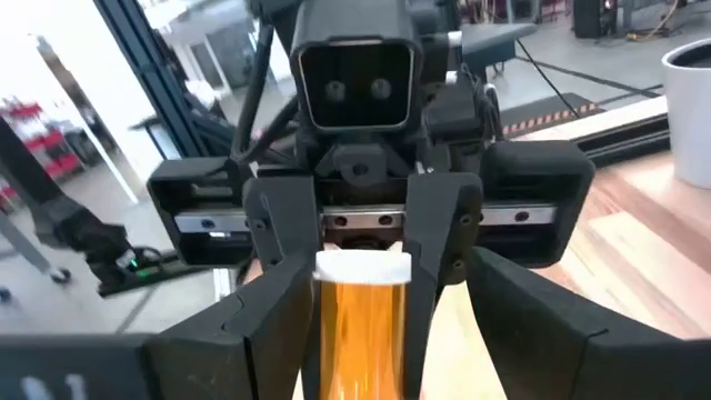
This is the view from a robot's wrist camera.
- claw tip to the white cap at (367, 267) distance: 2.2 cm
